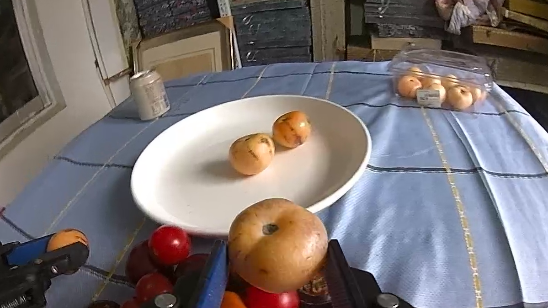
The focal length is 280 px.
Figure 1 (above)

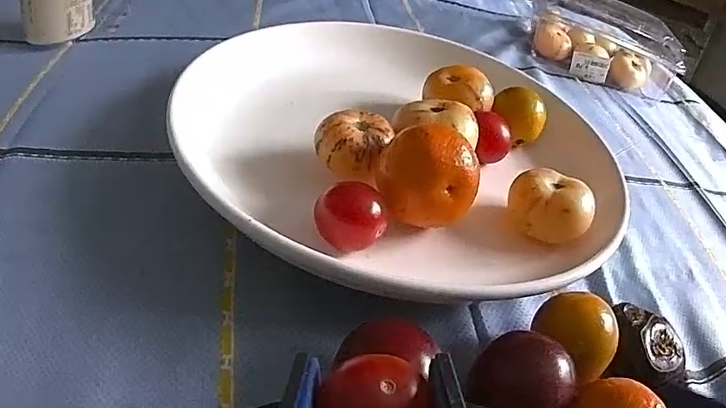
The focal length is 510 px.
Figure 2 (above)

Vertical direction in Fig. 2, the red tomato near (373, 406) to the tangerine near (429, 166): up.
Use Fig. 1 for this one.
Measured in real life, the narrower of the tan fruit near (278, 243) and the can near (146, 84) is the tan fruit.
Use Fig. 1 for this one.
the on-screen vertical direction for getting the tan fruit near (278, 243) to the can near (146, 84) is up
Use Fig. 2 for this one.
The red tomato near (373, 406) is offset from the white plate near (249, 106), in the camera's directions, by 7.4 cm to the right, 11.5 cm down and 17.9 cm back.
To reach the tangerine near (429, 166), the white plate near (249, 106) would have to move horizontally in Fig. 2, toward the right.
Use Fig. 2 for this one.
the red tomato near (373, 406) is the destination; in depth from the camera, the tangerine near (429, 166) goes closer
